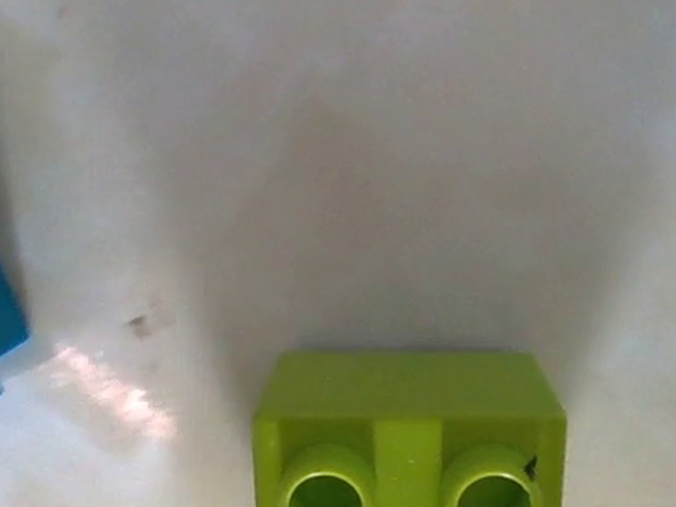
Which is nearest the camera out of the spot at pixel (651,393) and the spot at pixel (367,483)?
Answer: spot at pixel (367,483)
Depth of the spot at pixel (148,294) from the viewer, in millimeters?
Answer: 93
Give me the direct distance from the spot at pixel (662,412) to the spot at pixel (509,72). Answer in millimeters.
Answer: 48
Report the depth value at the spot at pixel (662,412). Answer in millimeters.
Answer: 92
For this image, determine the depth of the spot at pixel (509,72). Answer in millimeters.
Answer: 85
what is distance of the spot at pixel (483,35) to the camera
Answer in millimeters.
Answer: 85
distance camera the spot at pixel (247,270)
Answer in millimeters.
Answer: 91
